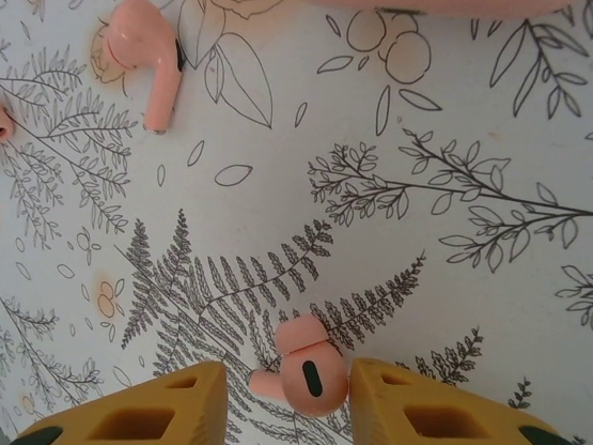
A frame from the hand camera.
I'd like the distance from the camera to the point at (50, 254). 160 mm
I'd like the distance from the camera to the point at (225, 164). 109 mm
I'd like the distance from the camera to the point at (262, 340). 113 mm
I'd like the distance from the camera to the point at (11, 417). 206 mm
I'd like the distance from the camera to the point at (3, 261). 181 mm
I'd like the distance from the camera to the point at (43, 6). 136 mm
